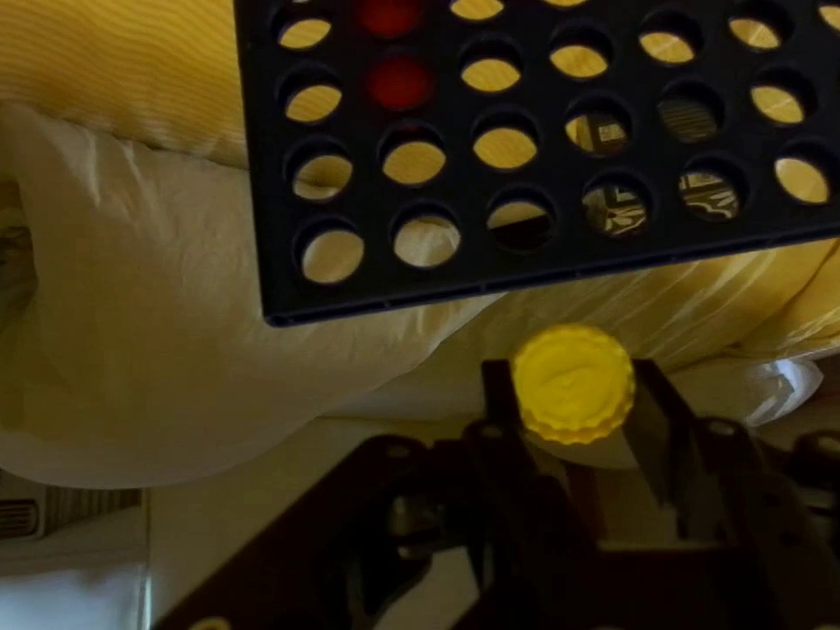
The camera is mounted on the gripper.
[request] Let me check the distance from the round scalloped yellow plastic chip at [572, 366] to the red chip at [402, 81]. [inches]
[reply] 5.5 in.
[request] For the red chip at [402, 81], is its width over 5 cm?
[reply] No.
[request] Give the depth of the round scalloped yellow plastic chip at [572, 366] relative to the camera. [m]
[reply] 0.157 m.
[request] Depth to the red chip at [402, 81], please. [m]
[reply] 0.241 m.
